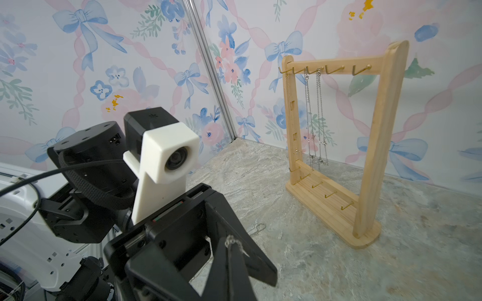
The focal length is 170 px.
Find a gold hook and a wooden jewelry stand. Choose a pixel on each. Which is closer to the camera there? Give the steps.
Gold hook: pixel (369, 66), depth ~ 23.9 cm
Wooden jewelry stand: pixel (320, 193), depth ~ 50.2 cm
Comparison: 23.9 < 50.2
Closer: gold hook
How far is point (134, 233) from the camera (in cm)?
13.7
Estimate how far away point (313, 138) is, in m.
0.640
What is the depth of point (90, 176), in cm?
16.5
